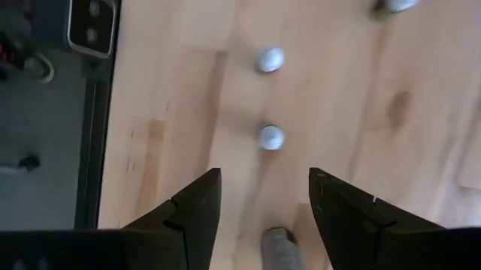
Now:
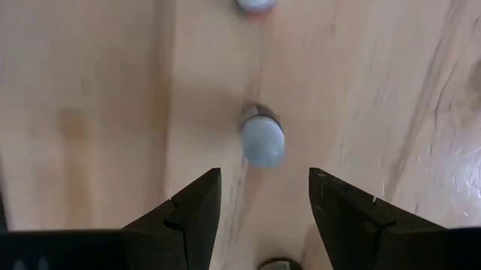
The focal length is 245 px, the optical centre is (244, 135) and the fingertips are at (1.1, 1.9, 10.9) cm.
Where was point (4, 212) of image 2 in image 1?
[100, 187]
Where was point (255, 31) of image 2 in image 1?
[267, 81]
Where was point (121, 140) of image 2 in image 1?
[183, 140]
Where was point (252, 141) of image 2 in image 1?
[265, 139]
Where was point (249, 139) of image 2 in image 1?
[263, 138]
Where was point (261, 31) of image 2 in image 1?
[270, 81]
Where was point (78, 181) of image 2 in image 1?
[152, 166]
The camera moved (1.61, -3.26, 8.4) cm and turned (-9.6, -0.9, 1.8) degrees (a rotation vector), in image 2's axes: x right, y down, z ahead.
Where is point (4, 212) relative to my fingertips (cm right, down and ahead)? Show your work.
Match in image 1: (100, 187)
Lens distortion: small
Without the rotation = (100, 187) rotated by (9.6, 0.9, -1.8) degrees = (109, 149)
Disparity in x = 109 - 4 = 105 px
Pixels from centre = 109 - 244 = -135 px
Depth = (focal length * move right - pixels from centre * move ahead) / disparity = (245 * 1.61 - (-135) * 8.4) / 105 = (394.45 - (-1134)) / 105 = 1528.45 / 105 = 14.6 cm
Right of the camera = (x - centre x) * depth / focal length = (4 - 244) * 14.6 / 245 = -14.3 cm
Down from the camera = (y - centre y) * depth / focal length = (212 - 135) * 14.6 / 245 = 4.6 cm
From the fingertips = (right, down, depth) - fingertips = (-14.3, 4.6, 14.6) - (1.1, 1.9, 10.9) = (-15.4, 2.7, 3.7) cm
Between the fingers? no
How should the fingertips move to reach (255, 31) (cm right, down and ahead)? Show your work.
Match in image 1: (267, 81)
Lens distortion: small
Without the rotation = (267, 81) rotated by (9.6, 0.9, -1.8) degrees = (270, 35)
Disparity in x = 270 - 255 = 15 px
Pixels from centre = 270 - 244 = 26 px
Depth = (focal length * move right - pixels from centre * move ahead) / disparity = (245 * 1.61 - 26 * 8.4) / 15 = (394.45 - 218.4) / 15 = 176.05 / 15 = 11.7 cm
Right of the camera = (x - centre x) * depth / focal length = (255 - 244) * 11.7 / 245 = 0.5 cm
Down from the camera = (y - centre y) * depth / focal length = (31 - 135) * 11.7 / 245 = -5.0 cm
From the fingertips = (right, down, depth) - fingertips = (0.5, -5.0, 11.7) - (1.1, 1.9, 10.9) = (-0.6, -6.9, 0.8) cm
Between the fingers? no
